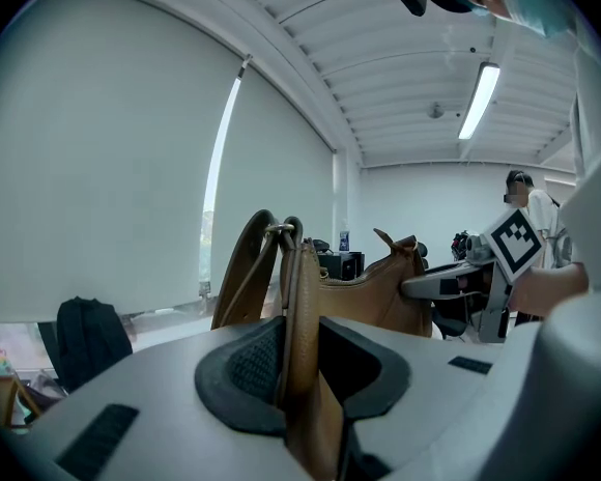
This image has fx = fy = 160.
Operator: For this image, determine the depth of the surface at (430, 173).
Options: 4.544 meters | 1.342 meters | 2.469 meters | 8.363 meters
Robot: 2.469 meters
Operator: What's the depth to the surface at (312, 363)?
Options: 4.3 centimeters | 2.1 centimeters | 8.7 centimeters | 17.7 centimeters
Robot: 8.7 centimeters
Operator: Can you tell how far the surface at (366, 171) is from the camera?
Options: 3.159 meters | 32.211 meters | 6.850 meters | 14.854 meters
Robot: 3.159 meters
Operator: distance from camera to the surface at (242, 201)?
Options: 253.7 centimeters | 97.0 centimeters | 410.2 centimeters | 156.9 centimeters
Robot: 97.0 centimeters
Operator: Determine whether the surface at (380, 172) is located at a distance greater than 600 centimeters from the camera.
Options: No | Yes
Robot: No
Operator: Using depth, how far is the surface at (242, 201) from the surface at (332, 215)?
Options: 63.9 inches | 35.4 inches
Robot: 63.9 inches
